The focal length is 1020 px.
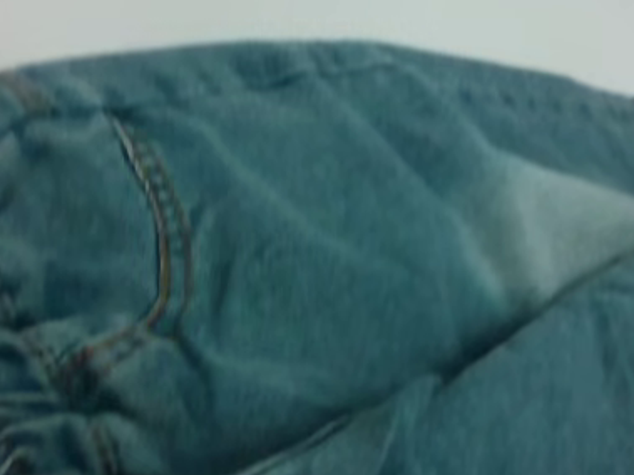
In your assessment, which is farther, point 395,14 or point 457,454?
point 395,14

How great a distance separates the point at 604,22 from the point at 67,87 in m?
0.417

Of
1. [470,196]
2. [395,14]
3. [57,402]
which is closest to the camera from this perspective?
[57,402]

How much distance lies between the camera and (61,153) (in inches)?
11.41

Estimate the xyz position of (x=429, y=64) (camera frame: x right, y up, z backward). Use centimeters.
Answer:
(4.9, 7.6, -46.4)

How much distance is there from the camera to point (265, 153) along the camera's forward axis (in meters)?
0.350

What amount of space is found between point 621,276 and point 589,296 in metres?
0.039

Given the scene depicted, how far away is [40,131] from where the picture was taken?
0.289 m

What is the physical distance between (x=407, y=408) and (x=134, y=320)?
81 millimetres

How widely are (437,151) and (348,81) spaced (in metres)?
0.045

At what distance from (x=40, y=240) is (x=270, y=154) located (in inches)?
4.19

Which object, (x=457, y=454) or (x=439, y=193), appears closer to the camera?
(x=457, y=454)

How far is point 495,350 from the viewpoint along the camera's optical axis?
32.3 cm

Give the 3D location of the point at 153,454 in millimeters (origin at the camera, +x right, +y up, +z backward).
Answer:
(-39, -51, -237)

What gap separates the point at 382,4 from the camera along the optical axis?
0.484 metres

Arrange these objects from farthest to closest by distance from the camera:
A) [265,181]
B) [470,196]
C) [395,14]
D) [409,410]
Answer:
[395,14], [470,196], [265,181], [409,410]

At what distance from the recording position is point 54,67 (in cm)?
31.2

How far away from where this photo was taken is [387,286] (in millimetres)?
339

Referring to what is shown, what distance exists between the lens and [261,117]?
36.2 centimetres

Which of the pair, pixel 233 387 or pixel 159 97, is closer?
pixel 233 387

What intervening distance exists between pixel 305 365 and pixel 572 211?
17.7 cm

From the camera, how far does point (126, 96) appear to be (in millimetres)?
324

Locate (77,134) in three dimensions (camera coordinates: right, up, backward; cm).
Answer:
(-7.0, 3.1, -29.8)
